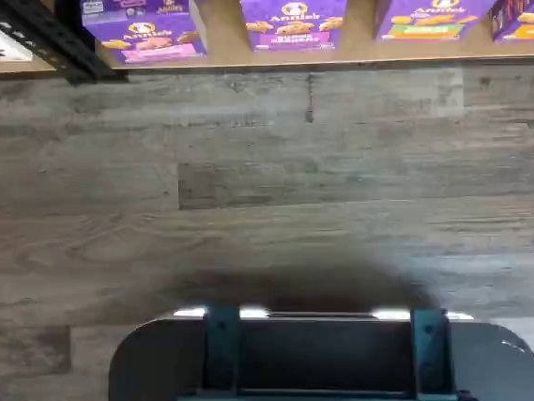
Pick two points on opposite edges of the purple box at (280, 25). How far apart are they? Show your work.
Actual span ≈ 13.8 cm
Opposite edges: (246, 25), (342, 25)
Span in pixels = 342 − 246 = 96 px
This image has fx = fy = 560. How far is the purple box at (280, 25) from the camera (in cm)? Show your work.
Depth = focal length × actual span ÷ span in pixels = 560 × 13.8 ÷ 96 = 80.5 cm
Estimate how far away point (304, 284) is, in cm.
98.7
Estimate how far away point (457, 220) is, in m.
0.98
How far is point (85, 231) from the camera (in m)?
1.00
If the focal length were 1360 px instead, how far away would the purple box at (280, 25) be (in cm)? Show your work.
Depth = focal length × actual span ÷ span in pixels = 1360 × 13.8 ÷ 96 = 195.5 cm
